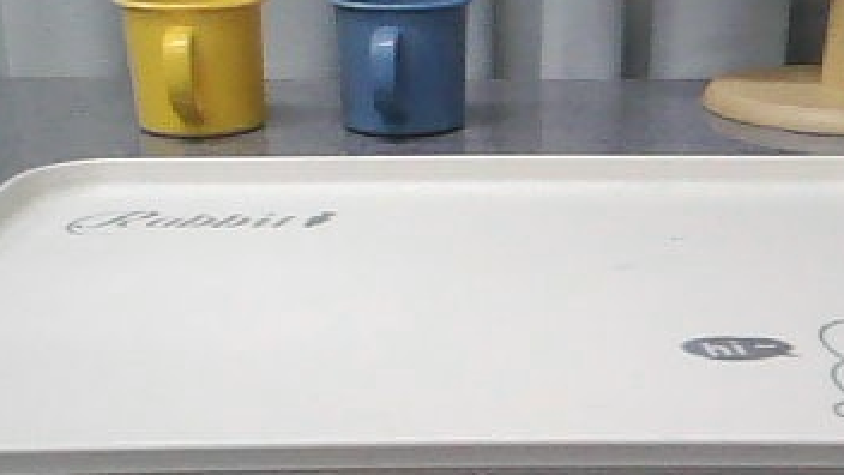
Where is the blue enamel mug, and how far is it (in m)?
(404, 51), 0.591 m
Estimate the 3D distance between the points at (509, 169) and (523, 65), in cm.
34.7
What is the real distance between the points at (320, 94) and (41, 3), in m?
0.18
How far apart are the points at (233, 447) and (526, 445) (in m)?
0.07
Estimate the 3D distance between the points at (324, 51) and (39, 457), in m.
0.56
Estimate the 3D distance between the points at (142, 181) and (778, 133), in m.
0.33
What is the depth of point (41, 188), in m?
0.49
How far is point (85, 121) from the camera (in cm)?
78.5
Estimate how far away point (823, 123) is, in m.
0.62
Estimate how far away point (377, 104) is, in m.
0.59
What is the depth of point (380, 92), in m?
0.58
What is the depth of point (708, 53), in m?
0.77
